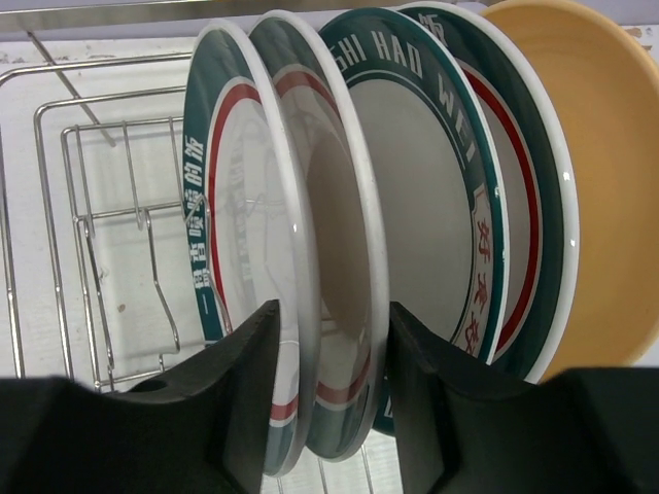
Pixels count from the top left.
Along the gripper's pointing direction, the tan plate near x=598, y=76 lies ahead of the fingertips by 73 millimeters.
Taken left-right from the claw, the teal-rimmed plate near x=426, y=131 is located 39 millimeters right.
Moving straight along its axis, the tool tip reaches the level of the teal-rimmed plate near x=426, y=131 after 59 millimeters.
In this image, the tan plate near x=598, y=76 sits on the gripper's right.
